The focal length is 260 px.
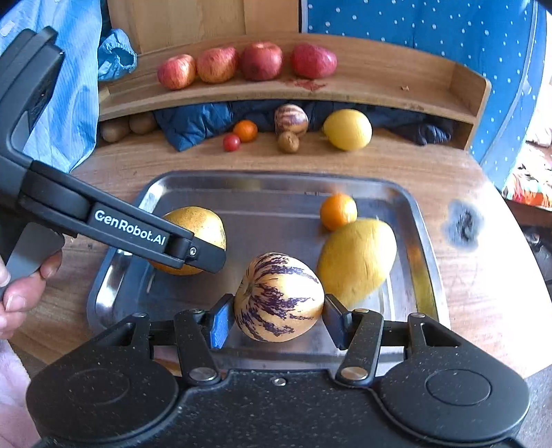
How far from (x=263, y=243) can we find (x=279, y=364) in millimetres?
108

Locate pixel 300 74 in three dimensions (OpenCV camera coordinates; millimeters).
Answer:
(32, -243, 330)

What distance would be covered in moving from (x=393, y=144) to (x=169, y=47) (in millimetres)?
406

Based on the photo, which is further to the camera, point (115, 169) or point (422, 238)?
point (115, 169)

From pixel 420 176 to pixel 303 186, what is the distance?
0.162 m

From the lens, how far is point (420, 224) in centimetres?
22.4

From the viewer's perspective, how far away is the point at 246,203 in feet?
0.862

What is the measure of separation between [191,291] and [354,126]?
25.8cm

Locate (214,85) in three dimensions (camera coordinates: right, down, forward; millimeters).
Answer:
(-97, -228, 332)

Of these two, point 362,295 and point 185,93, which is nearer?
point 362,295

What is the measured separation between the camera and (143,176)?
0.304 metres

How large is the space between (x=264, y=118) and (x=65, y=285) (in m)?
0.337

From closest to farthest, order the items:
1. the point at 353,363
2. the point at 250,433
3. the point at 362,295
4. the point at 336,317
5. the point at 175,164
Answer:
the point at 250,433
the point at 353,363
the point at 336,317
the point at 362,295
the point at 175,164

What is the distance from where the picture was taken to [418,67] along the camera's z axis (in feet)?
1.076

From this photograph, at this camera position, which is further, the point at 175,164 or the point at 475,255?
the point at 175,164

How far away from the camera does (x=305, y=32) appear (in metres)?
0.323

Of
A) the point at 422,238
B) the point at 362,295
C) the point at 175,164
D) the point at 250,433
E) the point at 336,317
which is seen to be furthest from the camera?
the point at 175,164

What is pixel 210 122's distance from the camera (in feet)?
1.106

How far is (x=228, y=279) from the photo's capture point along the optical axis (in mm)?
209

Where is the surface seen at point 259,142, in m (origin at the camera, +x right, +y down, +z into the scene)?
(-0.027, -0.131, 0.339)

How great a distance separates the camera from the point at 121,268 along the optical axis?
21.2 centimetres

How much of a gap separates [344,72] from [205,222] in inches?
13.99

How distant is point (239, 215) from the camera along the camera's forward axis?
0.252 m
